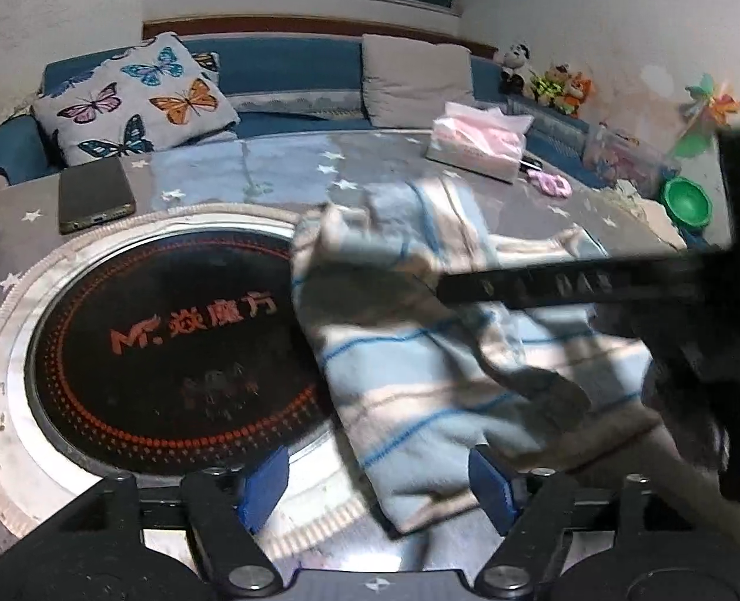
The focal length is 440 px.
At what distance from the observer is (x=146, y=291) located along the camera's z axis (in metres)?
0.285

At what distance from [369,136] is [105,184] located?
37.4 centimetres

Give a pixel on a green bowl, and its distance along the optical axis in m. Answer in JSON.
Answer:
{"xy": [686, 204], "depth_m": 1.548}

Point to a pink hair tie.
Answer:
(551, 183)

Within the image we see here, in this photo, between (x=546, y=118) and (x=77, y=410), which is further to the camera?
(x=546, y=118)

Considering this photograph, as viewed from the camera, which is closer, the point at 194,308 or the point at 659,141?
the point at 194,308

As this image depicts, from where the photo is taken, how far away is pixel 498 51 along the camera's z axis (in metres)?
2.405

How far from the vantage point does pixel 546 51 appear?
2100 mm

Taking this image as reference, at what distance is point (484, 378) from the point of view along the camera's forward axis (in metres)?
0.209

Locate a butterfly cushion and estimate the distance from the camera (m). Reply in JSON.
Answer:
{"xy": [136, 95], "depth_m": 1.192}

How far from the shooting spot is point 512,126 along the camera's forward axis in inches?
21.27

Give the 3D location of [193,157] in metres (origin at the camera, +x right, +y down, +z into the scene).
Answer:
(-0.211, -0.176, 0.477)

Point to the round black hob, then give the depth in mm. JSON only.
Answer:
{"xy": [166, 345], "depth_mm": 248}

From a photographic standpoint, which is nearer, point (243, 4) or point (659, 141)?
point (659, 141)

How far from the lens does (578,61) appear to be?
6.382 feet

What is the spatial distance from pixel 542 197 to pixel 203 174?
416 mm

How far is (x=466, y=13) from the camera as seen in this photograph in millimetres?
2543

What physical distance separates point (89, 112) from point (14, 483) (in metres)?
1.400

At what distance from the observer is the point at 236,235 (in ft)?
1.163

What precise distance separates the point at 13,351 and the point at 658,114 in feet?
7.702

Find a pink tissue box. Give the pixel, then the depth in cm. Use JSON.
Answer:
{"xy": [477, 139], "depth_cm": 53.5}

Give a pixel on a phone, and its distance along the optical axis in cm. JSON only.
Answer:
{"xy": [95, 195], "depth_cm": 36.6}

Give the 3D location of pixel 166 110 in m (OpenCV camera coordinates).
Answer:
(-0.672, -0.645, 1.242)
